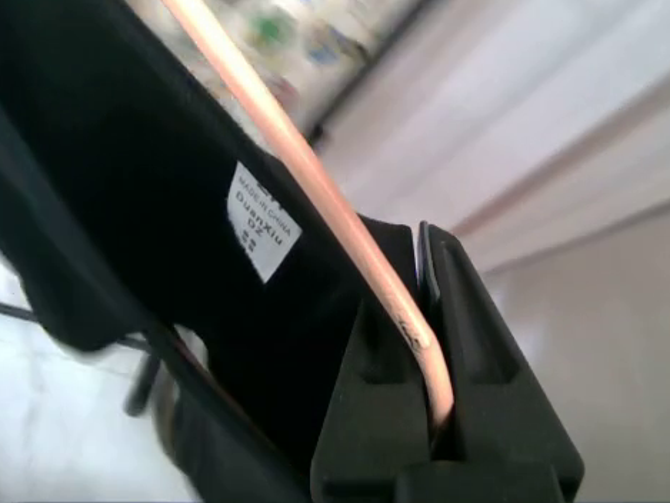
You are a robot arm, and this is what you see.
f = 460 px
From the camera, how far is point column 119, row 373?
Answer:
~995 millimetres
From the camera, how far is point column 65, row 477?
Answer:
~876 millimetres
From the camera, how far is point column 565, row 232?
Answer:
~1198 millimetres
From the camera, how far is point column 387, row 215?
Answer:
~1155 millimetres
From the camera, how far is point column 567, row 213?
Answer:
~1115 millimetres
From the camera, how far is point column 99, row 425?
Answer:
~936 millimetres
